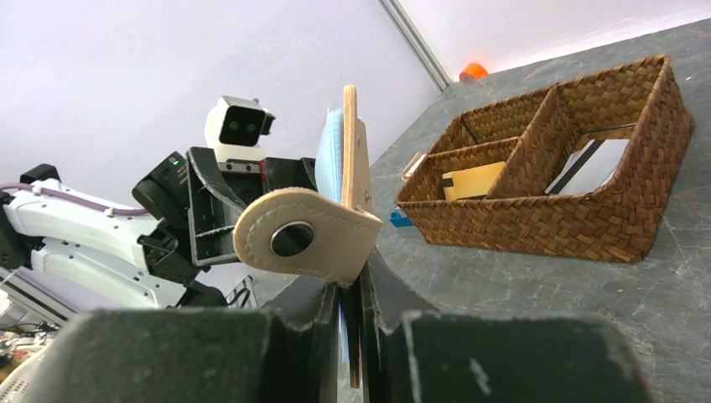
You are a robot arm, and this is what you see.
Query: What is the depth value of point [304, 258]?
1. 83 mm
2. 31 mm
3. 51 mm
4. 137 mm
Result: 1
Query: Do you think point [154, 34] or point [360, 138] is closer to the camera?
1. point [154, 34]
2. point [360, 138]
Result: 2
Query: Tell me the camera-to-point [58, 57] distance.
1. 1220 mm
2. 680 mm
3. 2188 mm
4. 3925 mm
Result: 2
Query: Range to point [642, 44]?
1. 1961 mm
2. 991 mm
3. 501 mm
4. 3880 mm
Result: 3
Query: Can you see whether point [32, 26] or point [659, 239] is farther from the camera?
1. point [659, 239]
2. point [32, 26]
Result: 2
